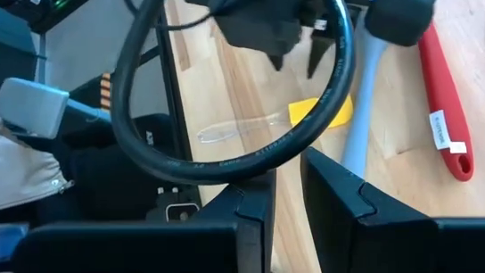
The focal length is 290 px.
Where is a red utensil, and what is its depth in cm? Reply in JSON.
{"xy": [443, 100], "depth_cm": 22.1}
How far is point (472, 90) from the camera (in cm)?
22.9
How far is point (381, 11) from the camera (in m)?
0.170
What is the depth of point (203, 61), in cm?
35.5
